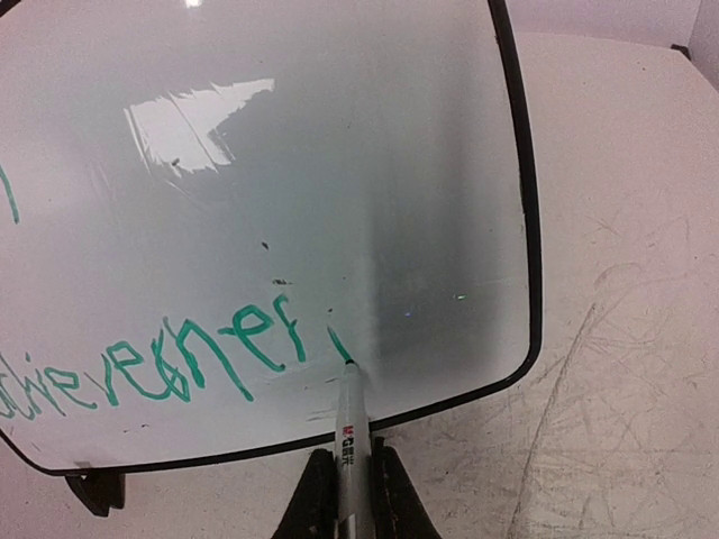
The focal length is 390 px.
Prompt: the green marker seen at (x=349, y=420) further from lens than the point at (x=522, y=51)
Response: no

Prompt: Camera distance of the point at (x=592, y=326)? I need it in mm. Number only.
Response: 185

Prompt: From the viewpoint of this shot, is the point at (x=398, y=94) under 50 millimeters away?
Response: no

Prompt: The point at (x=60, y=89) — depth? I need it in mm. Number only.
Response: 91

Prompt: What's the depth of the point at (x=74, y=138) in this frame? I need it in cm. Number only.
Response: 9.9

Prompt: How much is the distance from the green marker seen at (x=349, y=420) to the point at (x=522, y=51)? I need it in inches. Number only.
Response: 16.6

